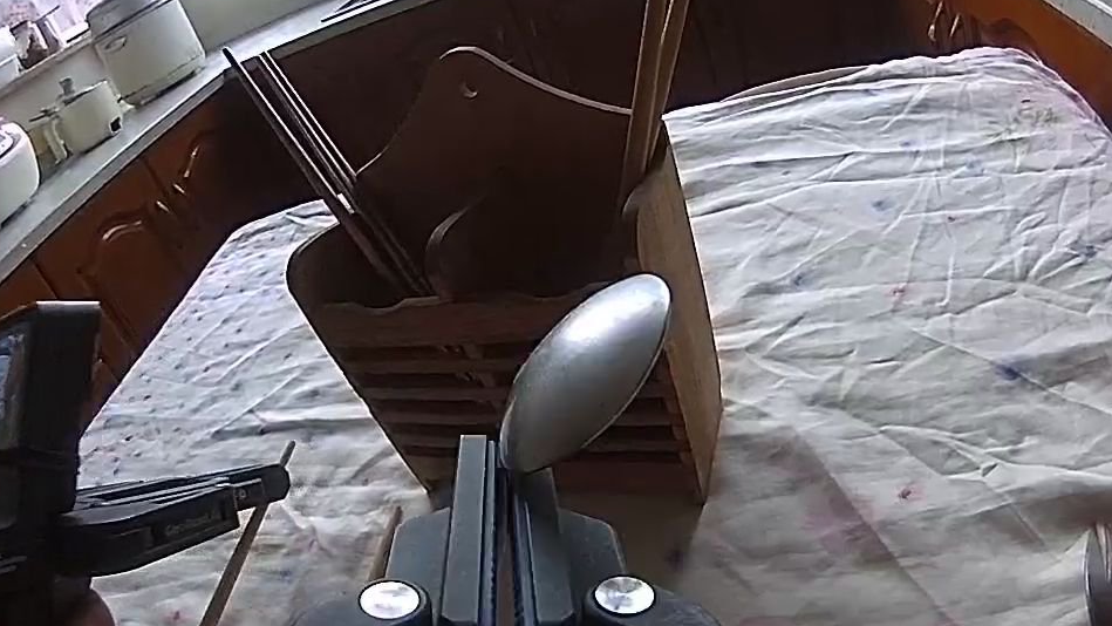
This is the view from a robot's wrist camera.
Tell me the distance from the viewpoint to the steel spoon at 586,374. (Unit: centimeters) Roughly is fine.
10 centimeters
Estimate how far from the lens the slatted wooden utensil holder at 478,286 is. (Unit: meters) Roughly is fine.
0.26 meters
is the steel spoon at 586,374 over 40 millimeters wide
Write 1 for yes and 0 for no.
0
